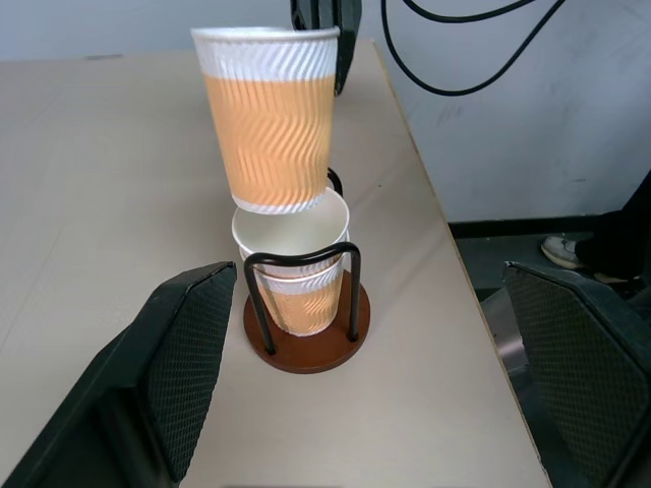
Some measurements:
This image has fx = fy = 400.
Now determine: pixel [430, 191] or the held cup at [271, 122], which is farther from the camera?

Pixel [430, 191].

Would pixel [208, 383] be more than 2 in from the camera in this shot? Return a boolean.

True

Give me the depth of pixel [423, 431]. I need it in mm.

271 mm.

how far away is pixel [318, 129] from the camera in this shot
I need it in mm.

202 mm.

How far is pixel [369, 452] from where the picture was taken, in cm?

26.4 cm.

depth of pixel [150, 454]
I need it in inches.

2.5 in.

